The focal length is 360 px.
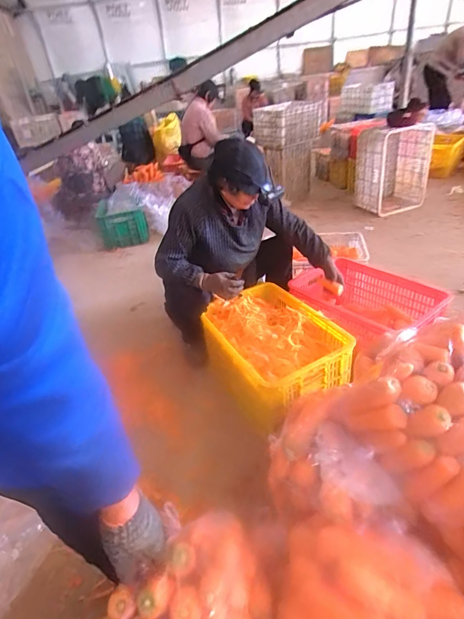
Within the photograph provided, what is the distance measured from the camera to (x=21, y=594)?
35.65 inches

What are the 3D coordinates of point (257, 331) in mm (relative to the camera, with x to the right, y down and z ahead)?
(92, 79, 1272)

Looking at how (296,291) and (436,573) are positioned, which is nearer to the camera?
(436,573)

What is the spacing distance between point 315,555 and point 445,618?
179 mm

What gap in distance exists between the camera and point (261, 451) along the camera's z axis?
115.0 cm

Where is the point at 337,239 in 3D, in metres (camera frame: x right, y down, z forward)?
(0.566, -0.372, 1.903)

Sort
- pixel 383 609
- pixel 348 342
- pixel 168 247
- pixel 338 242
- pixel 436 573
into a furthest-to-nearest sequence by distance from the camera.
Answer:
pixel 338 242 > pixel 168 247 > pixel 348 342 > pixel 436 573 > pixel 383 609

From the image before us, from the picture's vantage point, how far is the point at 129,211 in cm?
256.2

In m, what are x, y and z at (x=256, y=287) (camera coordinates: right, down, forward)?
(0.103, -0.091, 1.496)

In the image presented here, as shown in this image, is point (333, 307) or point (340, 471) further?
point (333, 307)

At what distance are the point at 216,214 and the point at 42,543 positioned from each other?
1180 millimetres

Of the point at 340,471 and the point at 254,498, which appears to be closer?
the point at 340,471

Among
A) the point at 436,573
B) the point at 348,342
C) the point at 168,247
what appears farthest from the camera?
the point at 168,247

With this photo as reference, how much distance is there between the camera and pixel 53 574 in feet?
3.159

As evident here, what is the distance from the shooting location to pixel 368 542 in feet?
1.789

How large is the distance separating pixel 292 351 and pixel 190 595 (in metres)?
0.761

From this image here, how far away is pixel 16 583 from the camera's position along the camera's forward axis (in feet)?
3.032

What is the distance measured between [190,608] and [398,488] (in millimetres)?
374

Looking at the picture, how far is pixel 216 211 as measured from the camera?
1.340m

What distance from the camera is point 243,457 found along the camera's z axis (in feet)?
3.826

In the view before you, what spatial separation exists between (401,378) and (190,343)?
1017 millimetres

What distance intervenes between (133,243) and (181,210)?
157.1 centimetres

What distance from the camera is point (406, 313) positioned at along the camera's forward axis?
1450 millimetres
